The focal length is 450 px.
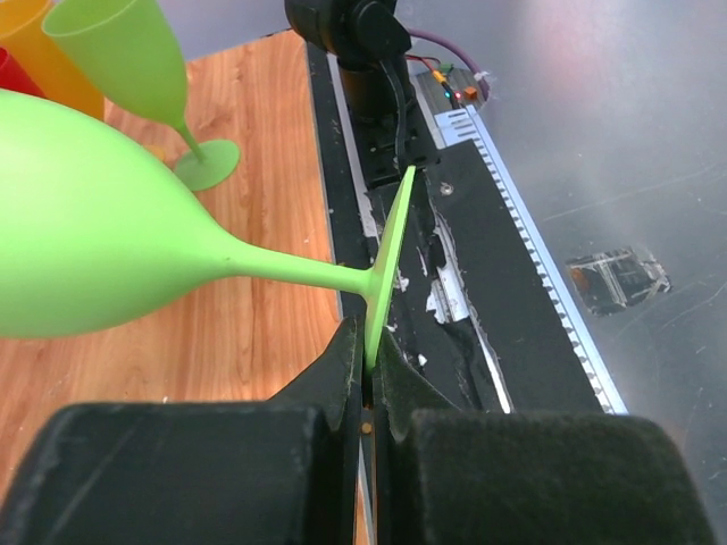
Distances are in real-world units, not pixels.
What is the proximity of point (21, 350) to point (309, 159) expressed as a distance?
306 millimetres

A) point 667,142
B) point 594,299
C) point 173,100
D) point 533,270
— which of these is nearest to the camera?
point 594,299

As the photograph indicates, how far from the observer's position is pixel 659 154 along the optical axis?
0.347m

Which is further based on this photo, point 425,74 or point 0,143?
point 425,74

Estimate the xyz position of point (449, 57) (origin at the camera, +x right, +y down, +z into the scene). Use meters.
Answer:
(0.085, -0.236, 0.474)

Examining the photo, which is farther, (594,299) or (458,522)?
(594,299)

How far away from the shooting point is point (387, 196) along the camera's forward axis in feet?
1.270

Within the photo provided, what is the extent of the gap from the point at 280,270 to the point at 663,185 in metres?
0.323

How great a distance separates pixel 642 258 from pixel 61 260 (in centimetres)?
32.8

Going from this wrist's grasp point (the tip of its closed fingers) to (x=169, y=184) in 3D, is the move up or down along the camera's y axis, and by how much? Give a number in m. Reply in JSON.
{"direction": "up", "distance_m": 0.047}

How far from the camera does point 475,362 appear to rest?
28.9 cm

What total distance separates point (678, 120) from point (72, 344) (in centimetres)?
53.9

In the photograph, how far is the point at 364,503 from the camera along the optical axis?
104mm

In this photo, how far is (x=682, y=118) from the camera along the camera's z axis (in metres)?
0.363

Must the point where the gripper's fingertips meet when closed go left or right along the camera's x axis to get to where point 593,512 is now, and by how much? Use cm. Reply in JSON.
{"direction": "right", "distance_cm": 1.6}

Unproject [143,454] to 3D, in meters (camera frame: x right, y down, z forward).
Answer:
(-0.016, 0.013, 0.032)

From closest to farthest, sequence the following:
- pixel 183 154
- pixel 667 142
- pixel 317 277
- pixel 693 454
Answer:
pixel 317 277, pixel 693 454, pixel 667 142, pixel 183 154

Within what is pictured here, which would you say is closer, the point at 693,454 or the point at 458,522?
the point at 458,522

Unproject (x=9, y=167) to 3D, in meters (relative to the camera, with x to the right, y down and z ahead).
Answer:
(-0.093, -0.028, 0.112)

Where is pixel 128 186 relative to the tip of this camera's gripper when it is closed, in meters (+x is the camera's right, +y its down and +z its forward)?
(-0.068, -0.044, -0.025)

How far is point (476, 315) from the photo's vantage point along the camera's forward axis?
305mm

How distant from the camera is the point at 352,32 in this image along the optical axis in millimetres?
327

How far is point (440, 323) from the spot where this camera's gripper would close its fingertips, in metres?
0.170

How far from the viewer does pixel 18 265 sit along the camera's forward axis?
11.3 cm

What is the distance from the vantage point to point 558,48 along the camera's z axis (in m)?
0.447

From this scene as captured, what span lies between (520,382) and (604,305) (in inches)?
3.08

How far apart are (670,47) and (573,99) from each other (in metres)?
0.112
